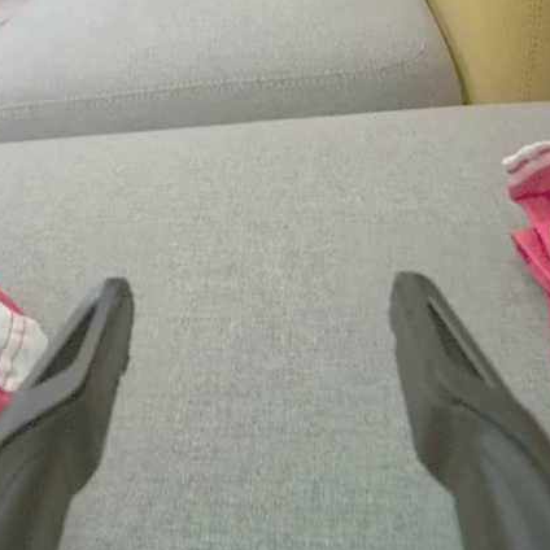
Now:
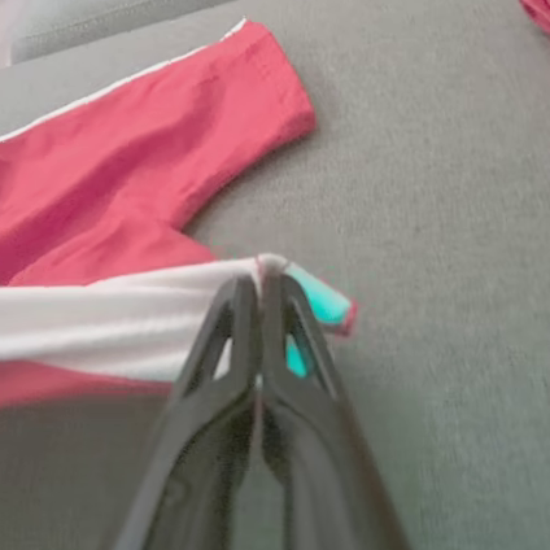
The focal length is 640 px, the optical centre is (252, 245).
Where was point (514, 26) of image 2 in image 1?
[499, 261]
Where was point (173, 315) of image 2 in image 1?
out of view
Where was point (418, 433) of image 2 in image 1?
out of view
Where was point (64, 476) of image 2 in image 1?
out of view
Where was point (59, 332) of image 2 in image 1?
out of view
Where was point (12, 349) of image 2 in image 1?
out of view
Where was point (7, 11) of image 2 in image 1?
out of view
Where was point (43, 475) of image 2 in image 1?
out of view
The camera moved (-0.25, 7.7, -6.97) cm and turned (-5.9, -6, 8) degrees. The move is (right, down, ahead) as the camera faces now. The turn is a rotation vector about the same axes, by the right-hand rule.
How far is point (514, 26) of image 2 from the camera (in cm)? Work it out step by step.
Same point in image 1: (499, 261)
Lens distortion: small
Corrected for the turn = (499, 261) rotated by (5.9, 6, -8) degrees = (576, 153)
Parallax in y = 153 - 26 = 127 px
Pixels from centre = 153 - 245 = -92 px
Depth = (focal length * move down - pixels from centre * move ahead) / parallax = (640 * 7.7 - (-92) * (-6.97)) / 127 = (4928 - 641.24) / 127 = 4286.76 / 127 = 33.8 cm
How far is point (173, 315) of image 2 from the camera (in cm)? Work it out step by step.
Same point in image 1: out of view, so can't triangulate
Depth by eye: about 12.5 cm
